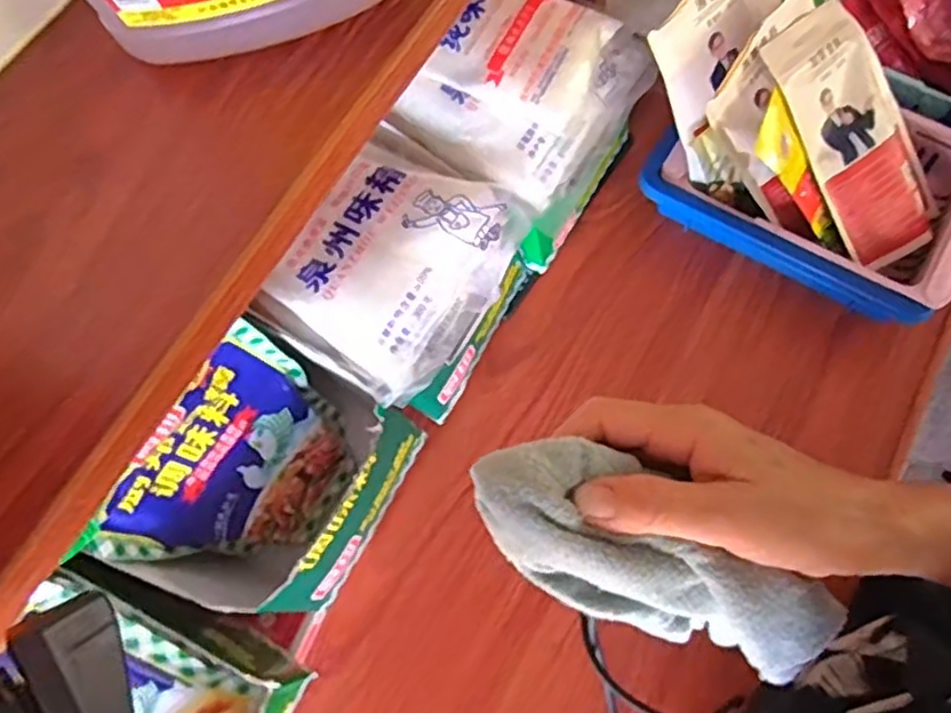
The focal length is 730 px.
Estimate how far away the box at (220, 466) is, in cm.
47.0
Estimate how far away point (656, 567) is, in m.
0.274
